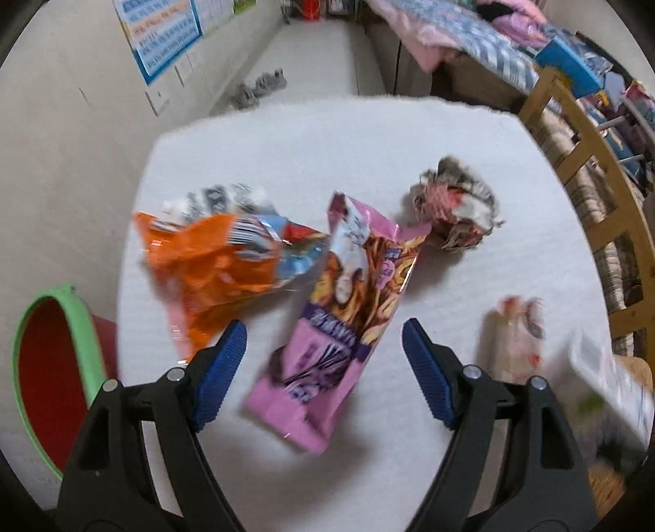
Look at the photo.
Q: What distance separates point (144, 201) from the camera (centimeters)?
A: 20.0 cm
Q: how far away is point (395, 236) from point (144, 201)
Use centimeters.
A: 23.5 cm
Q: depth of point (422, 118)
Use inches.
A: 9.7 in
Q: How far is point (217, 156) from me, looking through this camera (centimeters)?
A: 21.8 cm
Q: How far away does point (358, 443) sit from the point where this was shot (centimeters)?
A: 13.2 cm
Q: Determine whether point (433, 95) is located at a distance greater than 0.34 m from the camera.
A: yep
